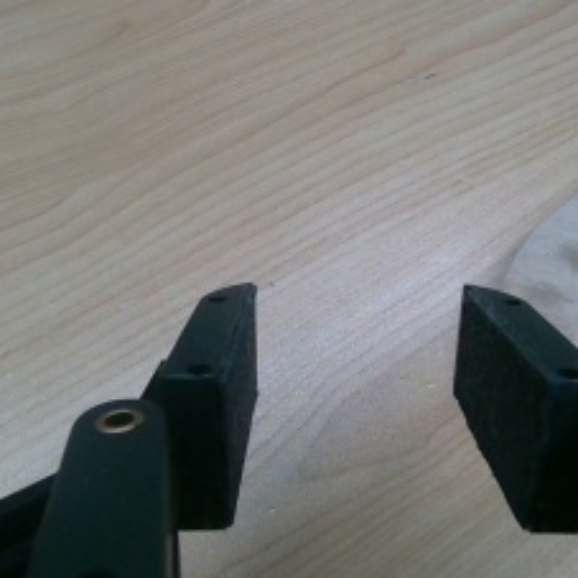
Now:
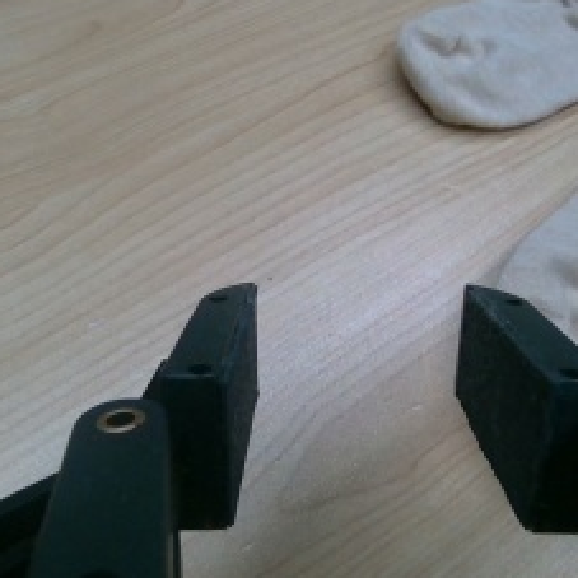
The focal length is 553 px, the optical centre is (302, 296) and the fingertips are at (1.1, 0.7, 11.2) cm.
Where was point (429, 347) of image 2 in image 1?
[442, 330]
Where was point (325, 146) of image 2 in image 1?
[344, 139]
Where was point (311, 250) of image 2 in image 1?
[331, 238]
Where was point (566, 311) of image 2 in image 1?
[575, 296]
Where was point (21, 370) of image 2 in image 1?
[58, 346]
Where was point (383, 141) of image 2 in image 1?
[400, 135]
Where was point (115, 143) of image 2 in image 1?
[145, 136]
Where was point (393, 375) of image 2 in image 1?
[409, 354]
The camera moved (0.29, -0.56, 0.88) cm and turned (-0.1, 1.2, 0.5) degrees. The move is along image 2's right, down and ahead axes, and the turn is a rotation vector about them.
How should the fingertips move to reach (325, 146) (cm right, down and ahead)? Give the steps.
In image 1: (344, 139)
Lens distortion: small
Corrected for the turn = (344, 139) rotated by (0.1, -1.2, -0.5) degrees = (331, 138)
Shift in y = 138 − 146 = -8 px, too small to triangulate
Depth by eye ≈ 20.5 cm
Right of the camera = (x − centre x) × depth ÷ focal length = (325 − 302) × 20.5 ÷ 553 = 0.9 cm
Down from the camera = (y − centre y) × depth ÷ focal length = (146 − 296) × 20.5 ÷ 553 = -5.6 cm
Offset = (right, down, depth) − fingertips = (0.9, -5.6, 20.5) − (1.1, 0.7, 11.2) = (-0.2, -6.3, 9.3) cm
Between the fingers? no
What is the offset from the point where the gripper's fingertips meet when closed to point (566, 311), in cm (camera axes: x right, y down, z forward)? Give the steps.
In image 1: (575, 296)
Lens distortion: small, but the parallax is too slight for a reliable depth
Depth by eye ≈ 16.5 cm
Right of the camera = (x − centre x) × depth ÷ focal length = (566 − 302) × 16.5 ÷ 553 = 7.9 cm
Down from the camera = (y − centre y) × depth ÷ focal length = (311 − 296) × 16.5 ÷ 553 = 0.4 cm
Offset = (right, down, depth) − fingertips = (7.9, 0.4, 16.5) − (1.1, 0.7, 11.2) = (6.8, -0.3, 5.3) cm
Between the fingers? no
